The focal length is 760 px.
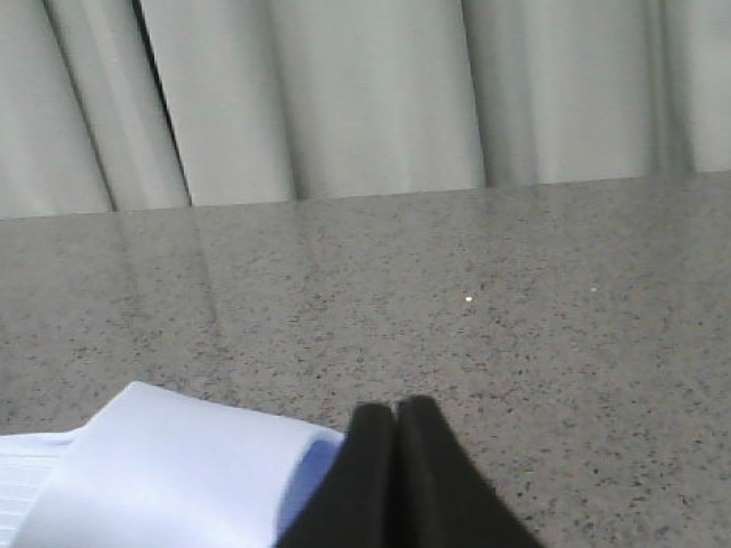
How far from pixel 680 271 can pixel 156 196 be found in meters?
0.453

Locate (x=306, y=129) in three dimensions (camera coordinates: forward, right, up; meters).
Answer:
(0.665, -0.052, 0.126)

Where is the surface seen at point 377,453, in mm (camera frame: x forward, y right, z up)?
(95, 2, -22)

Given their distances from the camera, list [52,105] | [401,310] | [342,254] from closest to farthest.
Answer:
[401,310] → [342,254] → [52,105]

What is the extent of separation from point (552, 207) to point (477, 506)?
0.513 m

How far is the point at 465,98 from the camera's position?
0.614m

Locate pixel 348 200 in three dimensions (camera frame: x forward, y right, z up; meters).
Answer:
(0.655, -0.015, 0.064)

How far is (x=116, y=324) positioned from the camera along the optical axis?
1.602 ft

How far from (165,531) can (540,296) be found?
0.266 m

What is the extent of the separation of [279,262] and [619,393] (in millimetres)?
273

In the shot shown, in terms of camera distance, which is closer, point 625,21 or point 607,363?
point 607,363

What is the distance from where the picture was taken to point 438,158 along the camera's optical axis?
63.4cm

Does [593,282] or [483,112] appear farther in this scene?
[483,112]

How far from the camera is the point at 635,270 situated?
46.1cm

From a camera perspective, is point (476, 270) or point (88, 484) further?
point (476, 270)

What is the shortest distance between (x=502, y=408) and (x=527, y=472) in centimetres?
4.4

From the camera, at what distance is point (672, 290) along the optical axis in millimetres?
432

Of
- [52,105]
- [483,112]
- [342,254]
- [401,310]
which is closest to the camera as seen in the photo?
[401,310]

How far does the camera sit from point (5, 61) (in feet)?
2.177

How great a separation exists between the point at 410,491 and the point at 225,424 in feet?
0.696

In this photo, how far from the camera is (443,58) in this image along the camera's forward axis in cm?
59.8

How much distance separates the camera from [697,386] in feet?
1.138

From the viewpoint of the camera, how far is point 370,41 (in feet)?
2.015
